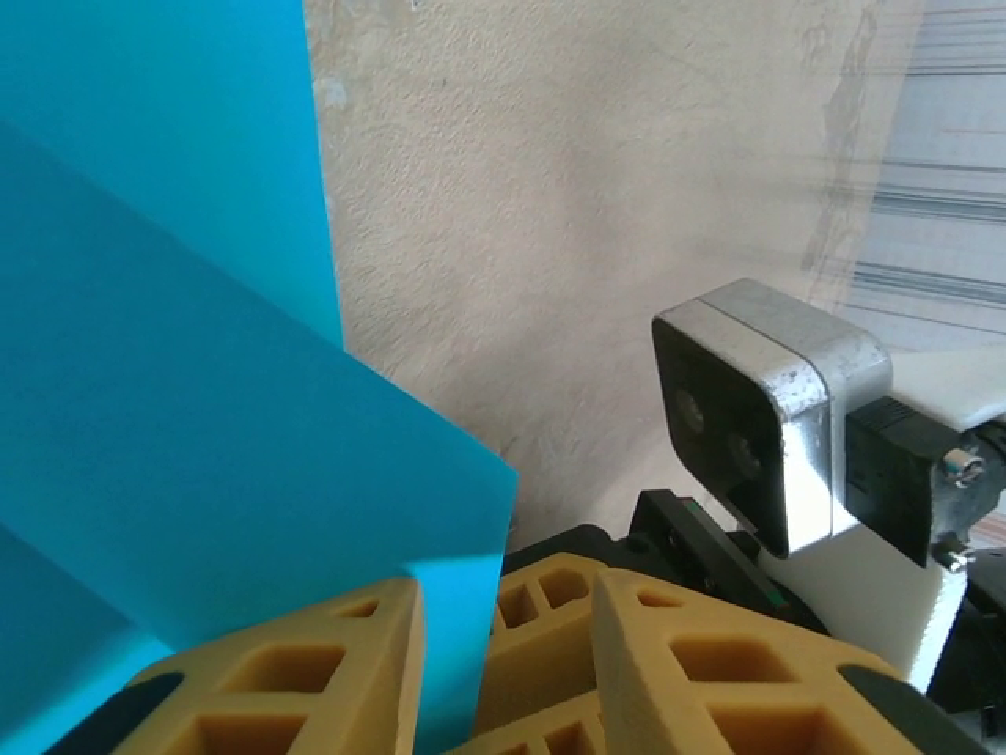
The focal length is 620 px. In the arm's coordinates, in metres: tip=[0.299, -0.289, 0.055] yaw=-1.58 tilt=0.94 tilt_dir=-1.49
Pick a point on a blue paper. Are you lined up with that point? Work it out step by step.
Blue paper: pixel (205, 463)
Where the gripper would land if lowered straight down: (336, 509)
Gap right in the picture: about -0.028 m
Gap up in the picture: about 0.028 m
Picture right, in the arm's axes = (cos(yaw), sin(yaw)) = (cos(-1.58), sin(-1.58)) = (-0.009, -1.000)
Picture up, in the arm's axes = (-sin(yaw), cos(yaw)) = (1.000, -0.009)
Move = gap right * picture right + gap up * picture up = -0.028 * (-0.009, -1.000) + 0.028 * (1.000, -0.009) = (0.028, 0.028) m
Goal = tip + move = (0.299, -0.289) + (0.028, 0.028) = (0.327, -0.261) m
Distance to move = sqrt(0.028^2 + 0.028^2) = 0.040 m
Lined up (within 0.02 m)? 0.040 >= 0.02, so no
